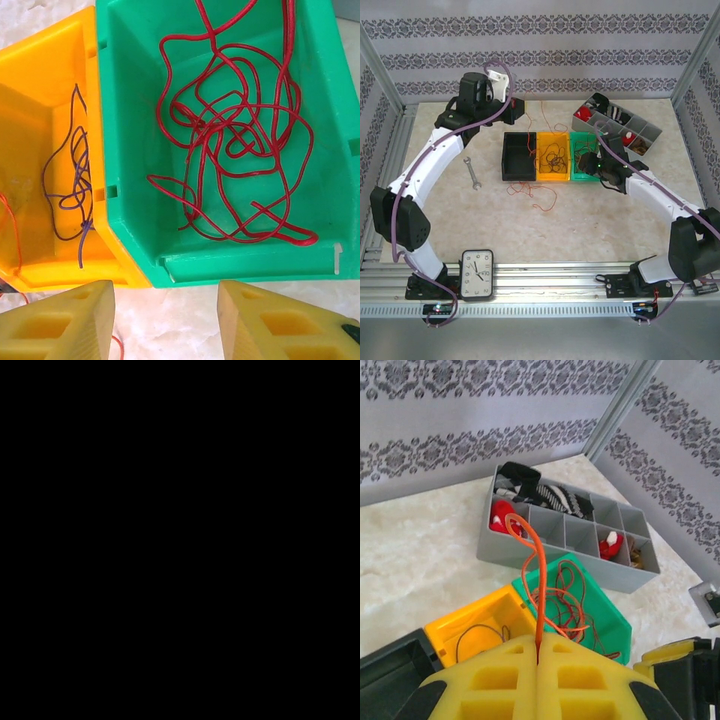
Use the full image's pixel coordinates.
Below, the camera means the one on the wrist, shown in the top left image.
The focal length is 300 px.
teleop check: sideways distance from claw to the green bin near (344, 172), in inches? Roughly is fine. 3 in to the right
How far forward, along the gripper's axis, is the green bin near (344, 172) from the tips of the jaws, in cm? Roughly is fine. 4 cm
